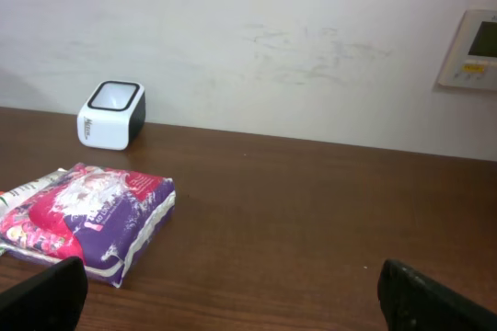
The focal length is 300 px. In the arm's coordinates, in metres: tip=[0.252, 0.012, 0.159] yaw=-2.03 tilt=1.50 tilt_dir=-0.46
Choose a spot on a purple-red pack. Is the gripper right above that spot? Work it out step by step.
Purple-red pack: at (91, 219)
Spot straight below the gripper: below the picture
Error right in the picture ≈ -0.122 m
Error up in the picture ≈ 0.148 m
Picture right, in the arm's axes = (cos(yaw), sin(yaw)) = (cos(-2.03), sin(-2.03)) = (-0.443, -0.896)
Picture up, in the arm's axes = (-sin(yaw), cos(yaw)) = (0.896, -0.443)
Move = error right · picture right + error up · picture up = -0.122 · (-0.443, -0.896) + 0.148 · (0.896, -0.443) = (0.187, 0.044) m
New position = tip + move = (0.252, 0.012) + (0.187, 0.044) = (0.439, 0.056) m
Length of the move = √(0.187² + 0.044²) = 0.192 m
Lined up (within 0.02 m)? 0.192 ≥ 0.02, so no
